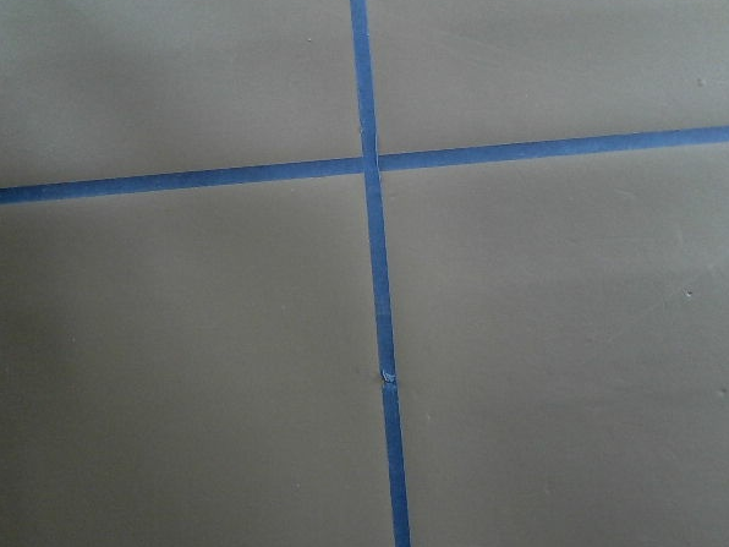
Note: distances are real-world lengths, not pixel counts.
Going straight from pixel column 97, row 512 to pixel column 338, row 453 covers 16 cm.
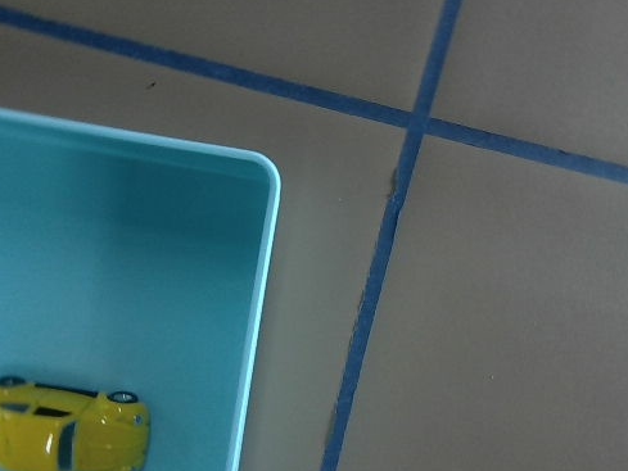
Going straight from pixel column 285, row 221 to pixel column 261, row 367 covers 9 cm.
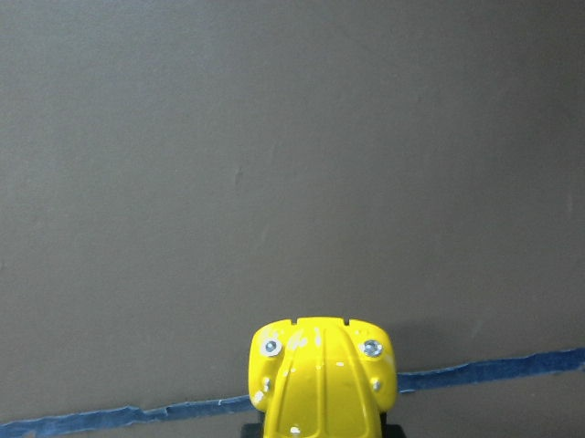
Going straight from pixel column 109, row 280 to pixel column 401, row 300 covers 14 cm.
